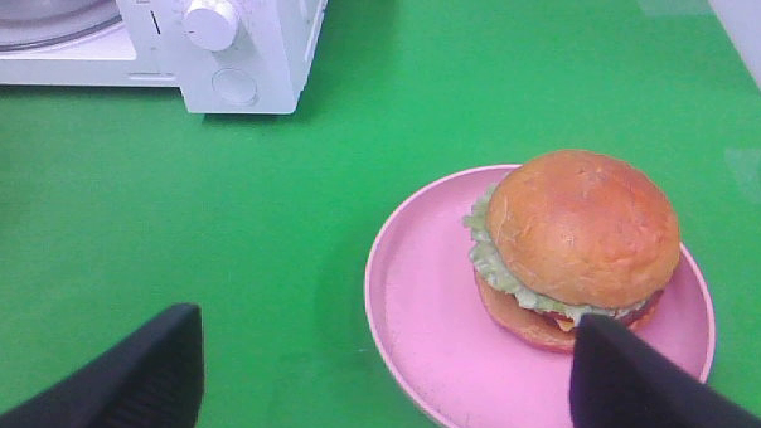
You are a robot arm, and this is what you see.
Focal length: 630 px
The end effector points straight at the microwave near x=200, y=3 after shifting 13 cm to the left and 4 cm up.
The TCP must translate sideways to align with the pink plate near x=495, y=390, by 6 cm to the right.
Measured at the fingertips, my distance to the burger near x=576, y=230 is 21 cm.
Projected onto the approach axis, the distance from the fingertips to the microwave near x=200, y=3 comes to 37 cm.
